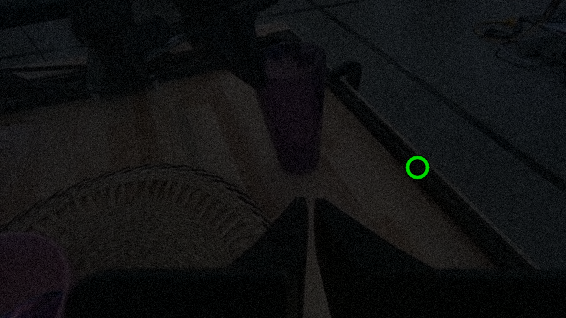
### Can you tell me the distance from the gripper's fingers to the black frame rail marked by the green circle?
34 centimeters

